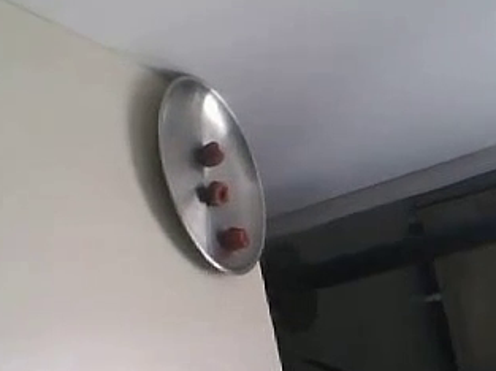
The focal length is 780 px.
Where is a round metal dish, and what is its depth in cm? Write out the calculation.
Location: (194, 118)
Endpoints: (179, 77), (243, 271)
Span in pixels = sqrt((243 - 179)^2 + (271 - 77)^2) = 204 px
True span: about 20.5 cm
Depth = focal length * true span / span in pixels = 780 * 20.5 / 204 = 78.4 cm
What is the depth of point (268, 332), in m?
0.84
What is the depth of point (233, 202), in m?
0.84
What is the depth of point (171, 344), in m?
0.67
